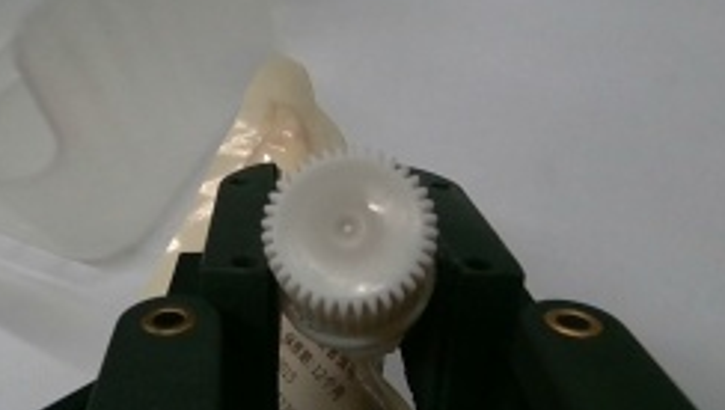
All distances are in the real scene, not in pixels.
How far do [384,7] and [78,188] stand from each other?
15.8cm

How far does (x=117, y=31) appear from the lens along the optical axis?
7.04 inches

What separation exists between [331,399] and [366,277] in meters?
0.026

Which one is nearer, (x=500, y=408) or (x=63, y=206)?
(x=500, y=408)

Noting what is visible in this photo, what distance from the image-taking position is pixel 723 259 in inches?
6.95

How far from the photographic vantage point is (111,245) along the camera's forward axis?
20.8 cm

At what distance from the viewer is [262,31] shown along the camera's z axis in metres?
0.251

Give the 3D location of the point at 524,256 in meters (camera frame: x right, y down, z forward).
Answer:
(0.044, 0.015, 0.188)

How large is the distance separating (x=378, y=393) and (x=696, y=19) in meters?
0.198

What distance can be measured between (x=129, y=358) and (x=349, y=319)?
29mm

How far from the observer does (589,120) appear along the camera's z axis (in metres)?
0.216

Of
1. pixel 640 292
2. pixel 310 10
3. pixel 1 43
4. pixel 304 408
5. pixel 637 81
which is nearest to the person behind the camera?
pixel 304 408

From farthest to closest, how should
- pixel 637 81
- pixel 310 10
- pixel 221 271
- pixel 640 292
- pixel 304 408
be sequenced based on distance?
pixel 310 10 → pixel 637 81 → pixel 640 292 → pixel 304 408 → pixel 221 271

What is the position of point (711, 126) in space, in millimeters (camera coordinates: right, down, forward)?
(102, -23, 204)

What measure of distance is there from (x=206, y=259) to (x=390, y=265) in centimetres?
2.3

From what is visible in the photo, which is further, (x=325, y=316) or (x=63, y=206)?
(x=63, y=206)

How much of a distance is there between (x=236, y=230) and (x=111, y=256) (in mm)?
152

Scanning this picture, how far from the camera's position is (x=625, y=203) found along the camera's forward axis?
19.3 cm

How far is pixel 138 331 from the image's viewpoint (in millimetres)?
67

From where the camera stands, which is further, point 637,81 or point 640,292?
point 637,81

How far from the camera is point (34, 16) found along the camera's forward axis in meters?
0.152

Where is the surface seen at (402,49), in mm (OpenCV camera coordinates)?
(15, -62, 260)

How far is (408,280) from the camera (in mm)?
83
